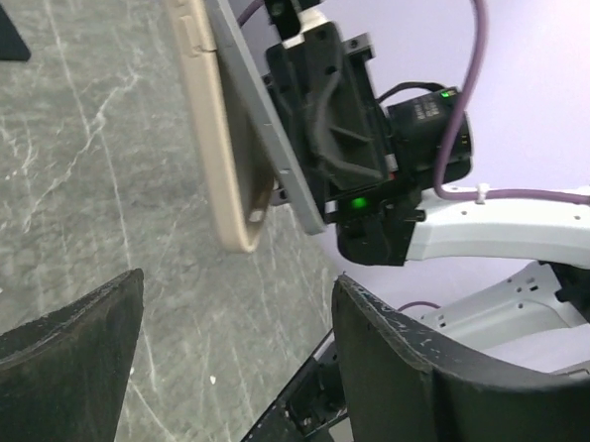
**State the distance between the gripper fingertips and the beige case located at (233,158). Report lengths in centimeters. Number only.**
4.3

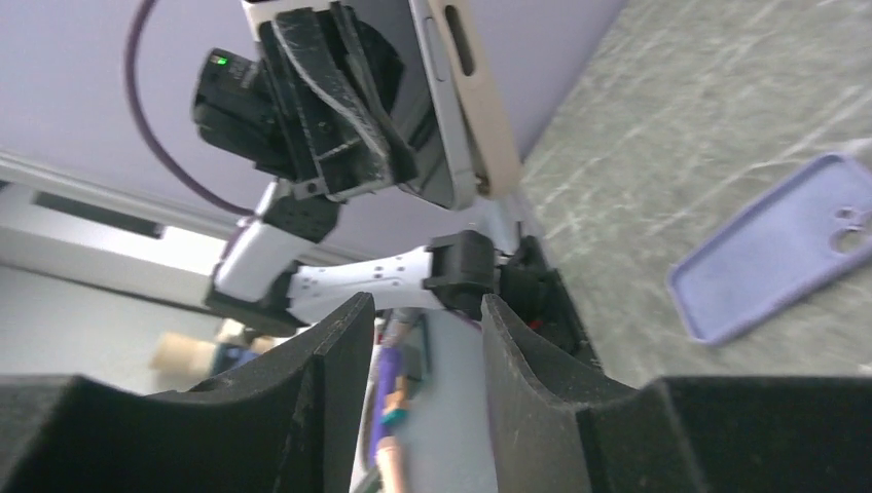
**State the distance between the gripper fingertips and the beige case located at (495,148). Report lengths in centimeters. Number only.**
5.4

